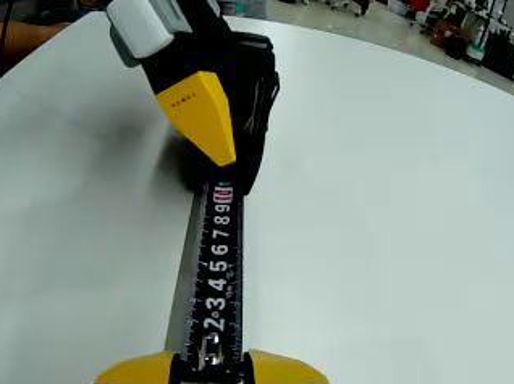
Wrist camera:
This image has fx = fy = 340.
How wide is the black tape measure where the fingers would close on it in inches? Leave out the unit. 0.8
